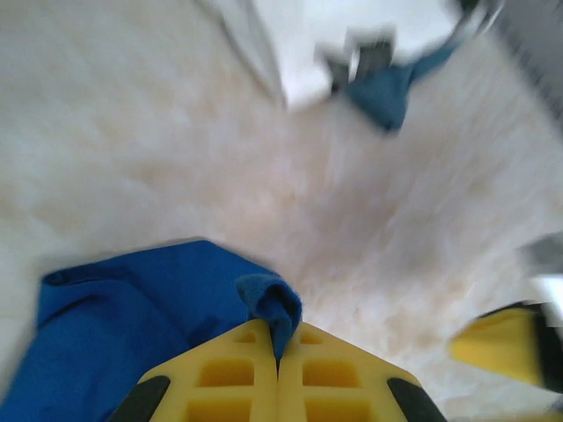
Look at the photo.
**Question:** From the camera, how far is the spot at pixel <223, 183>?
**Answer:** 0.352 metres

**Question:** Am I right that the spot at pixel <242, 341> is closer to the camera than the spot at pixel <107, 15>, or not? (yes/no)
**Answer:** yes

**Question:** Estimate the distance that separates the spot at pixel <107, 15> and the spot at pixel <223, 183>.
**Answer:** 0.214 metres

